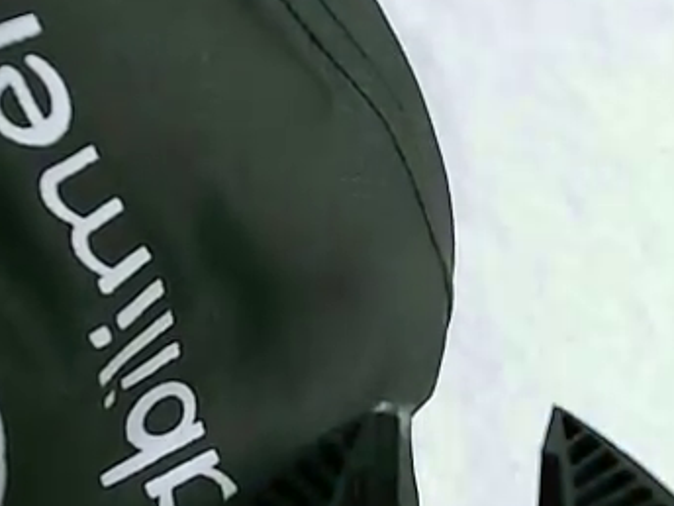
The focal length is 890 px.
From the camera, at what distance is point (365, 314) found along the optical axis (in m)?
0.163

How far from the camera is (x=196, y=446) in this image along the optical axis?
5.85 inches

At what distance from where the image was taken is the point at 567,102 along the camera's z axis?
0.179 meters

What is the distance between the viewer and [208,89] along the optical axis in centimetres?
14.7

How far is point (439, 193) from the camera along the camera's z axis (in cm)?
17.7

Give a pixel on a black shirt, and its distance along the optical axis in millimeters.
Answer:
(51, 238), 128 millimeters

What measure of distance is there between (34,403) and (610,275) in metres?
0.116

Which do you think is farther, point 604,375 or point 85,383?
point 604,375

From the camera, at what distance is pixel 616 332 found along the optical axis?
0.187 meters

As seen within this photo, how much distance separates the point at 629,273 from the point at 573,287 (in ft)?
0.040

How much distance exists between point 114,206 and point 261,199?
27mm

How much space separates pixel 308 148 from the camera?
6.24 inches

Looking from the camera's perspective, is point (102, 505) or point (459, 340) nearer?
point (102, 505)

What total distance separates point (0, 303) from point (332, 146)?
63mm

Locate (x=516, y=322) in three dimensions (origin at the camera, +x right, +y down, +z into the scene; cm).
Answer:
(3.9, 1.5, 19.1)

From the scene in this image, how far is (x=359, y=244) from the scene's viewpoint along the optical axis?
0.162 m

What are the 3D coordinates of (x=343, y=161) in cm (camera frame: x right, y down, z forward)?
(0.1, -1.6, 16.2)
